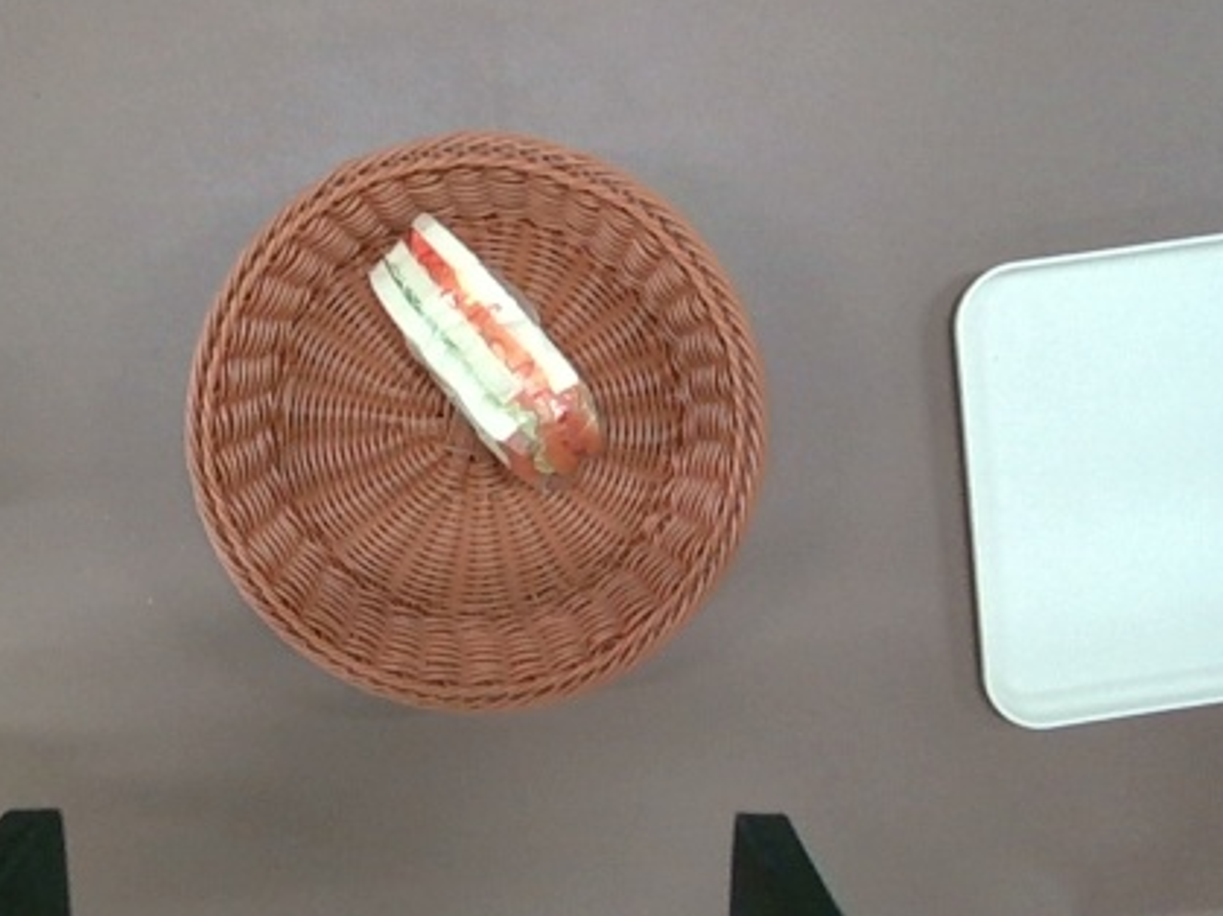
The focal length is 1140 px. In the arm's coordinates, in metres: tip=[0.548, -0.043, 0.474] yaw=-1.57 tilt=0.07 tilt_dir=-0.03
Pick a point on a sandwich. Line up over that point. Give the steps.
Sandwich: at (488, 348)
Where the gripper would land: (464, 485)
Error right in the image ≈ 0.014 m
Error up in the image ≈ 0.074 m
Image right, in the arm's axes = (cos(yaw), sin(yaw)) = (cos(-1.57), sin(-1.57)) = (0.001, -1.000)
Image up, in the arm's axes = (-sin(yaw), cos(yaw)) = (1.000, 0.001)
Move = error right * image right + error up * image up = 0.014 * (0.001, -1.000) + 0.074 * (1.000, 0.001) = (0.074, -0.014) m
Target = tip + move = (0.548, -0.043) + (0.074, -0.014) = (0.622, -0.057) m
Length of the move = sqrt(0.074^2 + (-0.014)^2) = 0.075 m
Lined up to begin with (within 0.02 m)? 0.075 >= 0.02, so no
